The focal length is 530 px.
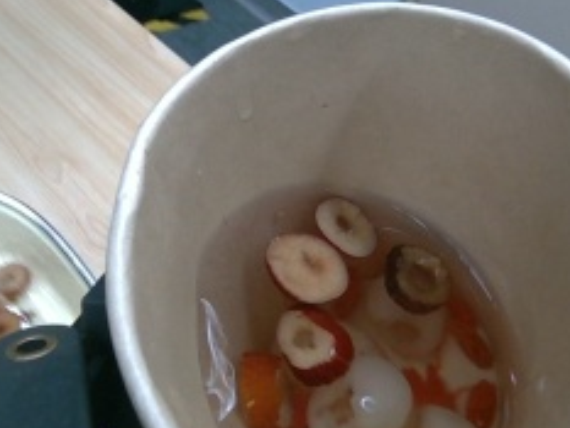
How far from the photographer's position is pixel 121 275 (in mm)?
68

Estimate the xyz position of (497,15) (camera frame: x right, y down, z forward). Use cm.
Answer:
(54.7, -50.9, 131.8)

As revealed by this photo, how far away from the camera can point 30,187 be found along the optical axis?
405 mm

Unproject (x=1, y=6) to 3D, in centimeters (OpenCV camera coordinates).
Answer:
(-27.6, -20.3, 53.1)

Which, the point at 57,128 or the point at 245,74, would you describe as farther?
the point at 57,128

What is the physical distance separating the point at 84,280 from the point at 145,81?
327mm

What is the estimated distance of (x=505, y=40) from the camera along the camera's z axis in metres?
0.085

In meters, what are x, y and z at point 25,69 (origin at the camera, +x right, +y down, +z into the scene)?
(-0.229, -0.128, 0.483)

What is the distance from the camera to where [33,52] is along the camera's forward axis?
501mm

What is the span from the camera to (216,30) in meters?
1.672

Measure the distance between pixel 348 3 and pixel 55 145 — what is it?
133.1 centimetres

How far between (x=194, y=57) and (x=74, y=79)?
112.5 cm

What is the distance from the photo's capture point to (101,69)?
509 millimetres

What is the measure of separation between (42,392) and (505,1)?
57.67 inches

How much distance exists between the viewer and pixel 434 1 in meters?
1.414

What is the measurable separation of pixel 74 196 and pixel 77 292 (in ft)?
0.639

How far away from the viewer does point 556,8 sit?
1211mm

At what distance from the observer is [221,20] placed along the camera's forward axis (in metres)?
1.708

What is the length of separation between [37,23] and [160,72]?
12.7 centimetres
